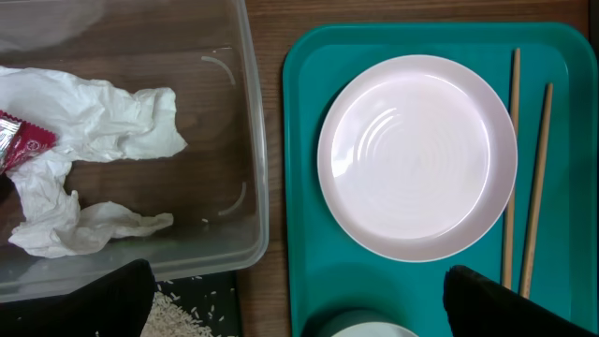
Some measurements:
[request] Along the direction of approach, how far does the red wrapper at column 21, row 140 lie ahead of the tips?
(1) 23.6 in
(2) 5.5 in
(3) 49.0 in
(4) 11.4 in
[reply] 2
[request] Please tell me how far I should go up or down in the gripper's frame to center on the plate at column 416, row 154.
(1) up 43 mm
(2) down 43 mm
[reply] 2
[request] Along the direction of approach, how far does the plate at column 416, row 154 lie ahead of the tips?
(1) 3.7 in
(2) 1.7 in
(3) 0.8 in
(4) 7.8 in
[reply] 4
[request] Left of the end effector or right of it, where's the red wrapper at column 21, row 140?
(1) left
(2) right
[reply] 1
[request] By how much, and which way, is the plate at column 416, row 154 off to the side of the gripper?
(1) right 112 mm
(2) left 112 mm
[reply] 1
